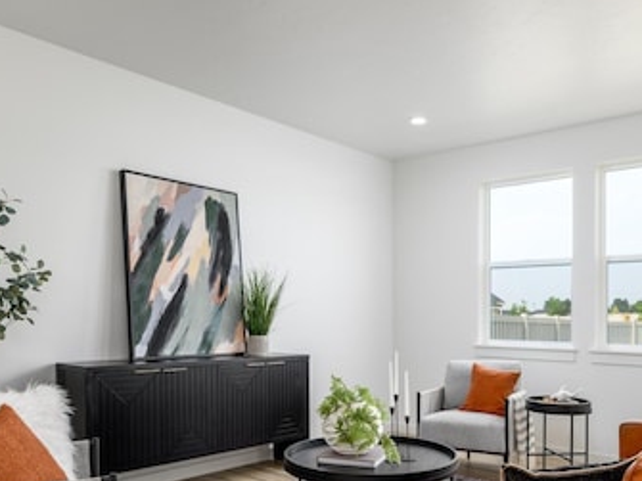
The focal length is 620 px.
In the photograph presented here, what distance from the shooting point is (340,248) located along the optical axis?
5721 mm

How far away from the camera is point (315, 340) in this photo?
540cm

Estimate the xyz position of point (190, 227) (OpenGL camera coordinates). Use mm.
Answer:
(-907, 83, -4482)

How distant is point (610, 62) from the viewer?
3779 millimetres

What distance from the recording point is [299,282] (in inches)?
209

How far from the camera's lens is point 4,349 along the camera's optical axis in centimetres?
359

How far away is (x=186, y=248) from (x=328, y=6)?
1.98 meters

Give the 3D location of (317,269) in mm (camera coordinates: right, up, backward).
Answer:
(-22, -264, -5479)

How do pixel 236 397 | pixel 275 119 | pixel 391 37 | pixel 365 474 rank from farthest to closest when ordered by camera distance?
pixel 275 119 → pixel 236 397 → pixel 391 37 → pixel 365 474

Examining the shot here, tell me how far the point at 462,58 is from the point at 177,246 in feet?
7.42

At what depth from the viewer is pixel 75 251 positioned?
396 centimetres

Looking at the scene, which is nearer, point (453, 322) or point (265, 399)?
point (265, 399)

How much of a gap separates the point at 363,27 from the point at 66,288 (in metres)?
2.33

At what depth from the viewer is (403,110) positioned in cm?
481

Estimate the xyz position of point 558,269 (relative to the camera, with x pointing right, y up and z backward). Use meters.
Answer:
(2.05, -0.25, -5.15)

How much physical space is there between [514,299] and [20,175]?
3.97 metres

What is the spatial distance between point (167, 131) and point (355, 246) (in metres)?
2.13

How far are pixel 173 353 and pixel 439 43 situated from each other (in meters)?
2.62

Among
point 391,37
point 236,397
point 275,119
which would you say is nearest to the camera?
point 391,37

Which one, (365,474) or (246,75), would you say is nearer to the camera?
(365,474)

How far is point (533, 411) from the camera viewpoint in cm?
431

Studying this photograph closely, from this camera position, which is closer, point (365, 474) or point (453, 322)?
point (365, 474)

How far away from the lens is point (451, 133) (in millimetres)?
5383
